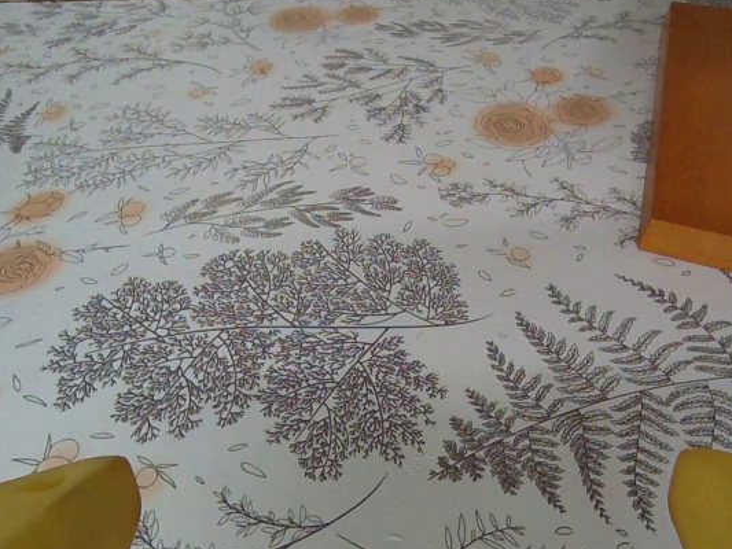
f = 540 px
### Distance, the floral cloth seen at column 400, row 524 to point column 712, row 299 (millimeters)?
They're about 147 mm apart.

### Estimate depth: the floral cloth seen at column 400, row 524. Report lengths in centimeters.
15.6 cm or so.

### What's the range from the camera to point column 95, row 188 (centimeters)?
26.4 cm.

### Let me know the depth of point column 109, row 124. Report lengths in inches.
Point column 109, row 124 sits about 11.8 in away.

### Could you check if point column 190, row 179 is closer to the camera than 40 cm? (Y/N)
Y

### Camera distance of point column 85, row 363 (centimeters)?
I'd say 19.9 cm.

